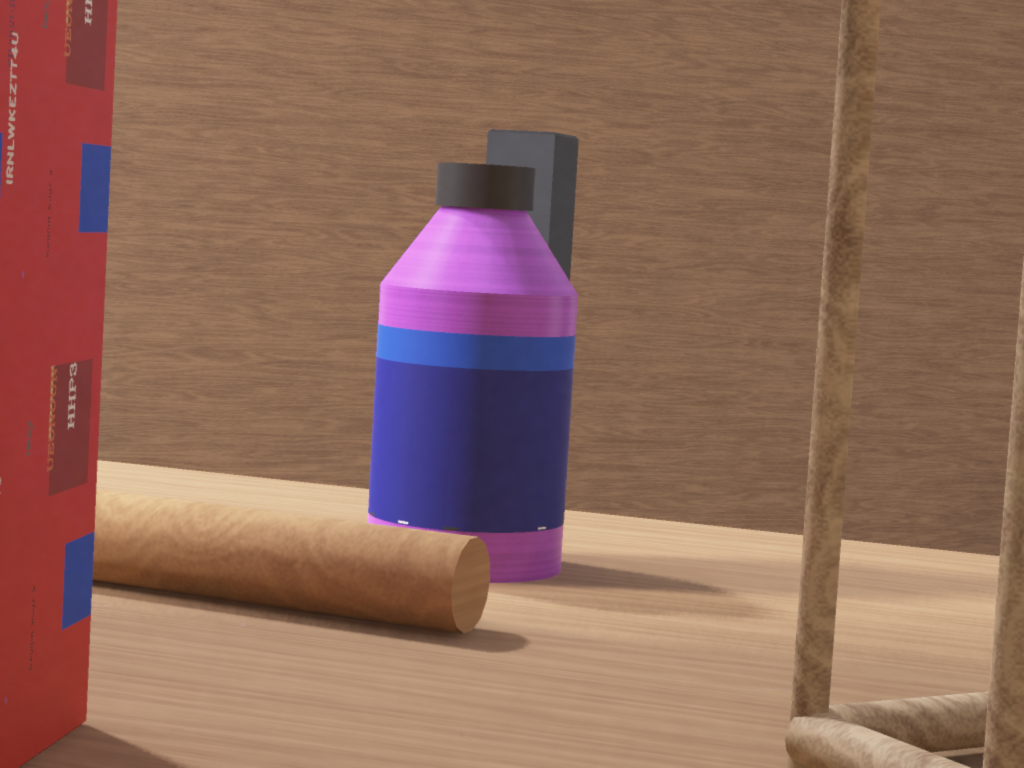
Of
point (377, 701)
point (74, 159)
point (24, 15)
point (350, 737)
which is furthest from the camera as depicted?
point (377, 701)

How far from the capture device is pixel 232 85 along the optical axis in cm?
392.7

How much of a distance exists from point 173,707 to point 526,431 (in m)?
0.19

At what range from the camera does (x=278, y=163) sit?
3973 mm

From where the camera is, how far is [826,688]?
0.41 m

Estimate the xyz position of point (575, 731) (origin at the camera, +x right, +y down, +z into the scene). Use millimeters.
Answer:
(14, 74, 434)

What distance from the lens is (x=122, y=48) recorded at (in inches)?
151.49

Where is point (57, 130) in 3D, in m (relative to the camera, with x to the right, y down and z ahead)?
(-0.084, -0.047, 0.377)

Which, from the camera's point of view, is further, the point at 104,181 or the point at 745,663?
the point at 745,663

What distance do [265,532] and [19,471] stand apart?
0.559 ft

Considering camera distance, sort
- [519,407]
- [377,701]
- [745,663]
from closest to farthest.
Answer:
1. [377,701]
2. [745,663]
3. [519,407]

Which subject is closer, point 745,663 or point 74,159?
point 74,159

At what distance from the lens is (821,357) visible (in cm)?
40.2

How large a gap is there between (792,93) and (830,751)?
4045 mm

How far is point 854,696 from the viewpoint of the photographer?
483 millimetres

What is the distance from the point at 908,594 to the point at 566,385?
12.4 centimetres

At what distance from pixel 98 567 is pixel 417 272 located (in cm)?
12.8

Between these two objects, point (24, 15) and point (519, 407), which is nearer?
point (24, 15)

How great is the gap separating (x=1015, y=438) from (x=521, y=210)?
0.922 ft

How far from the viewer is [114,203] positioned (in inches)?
152.40

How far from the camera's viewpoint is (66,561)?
0.40 m

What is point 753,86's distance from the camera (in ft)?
14.15

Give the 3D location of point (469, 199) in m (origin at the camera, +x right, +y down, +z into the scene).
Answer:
(-0.013, -0.055, 0.608)
